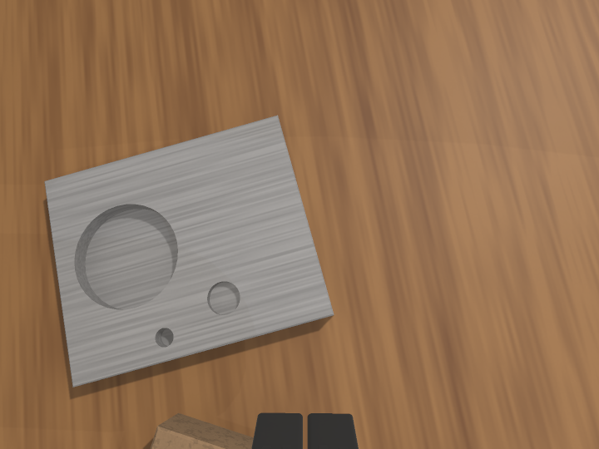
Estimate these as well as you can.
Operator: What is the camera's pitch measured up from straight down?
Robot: 13 degrees.
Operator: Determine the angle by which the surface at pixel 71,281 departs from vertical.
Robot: 90 degrees.
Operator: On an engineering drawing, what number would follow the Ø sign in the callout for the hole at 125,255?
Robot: 0.04 meters.
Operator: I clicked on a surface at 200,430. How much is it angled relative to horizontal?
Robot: 90 degrees.
